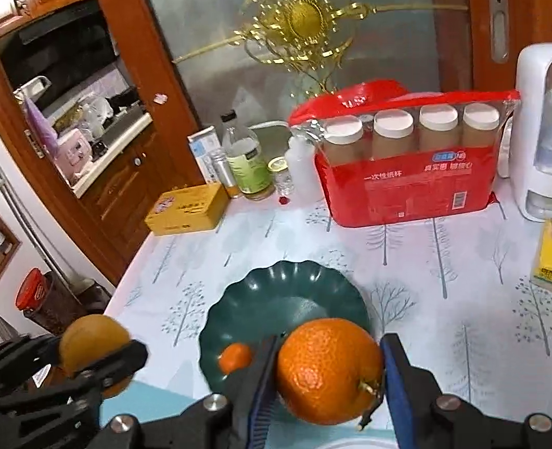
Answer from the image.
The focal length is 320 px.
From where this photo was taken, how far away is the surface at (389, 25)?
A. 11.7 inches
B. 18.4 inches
B

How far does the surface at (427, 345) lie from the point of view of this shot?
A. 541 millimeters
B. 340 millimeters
B

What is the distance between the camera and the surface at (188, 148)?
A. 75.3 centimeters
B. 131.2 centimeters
A

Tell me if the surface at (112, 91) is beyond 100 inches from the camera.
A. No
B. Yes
A

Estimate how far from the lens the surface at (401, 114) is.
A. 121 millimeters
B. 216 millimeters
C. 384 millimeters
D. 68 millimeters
C

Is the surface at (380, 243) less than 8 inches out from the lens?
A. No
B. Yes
A

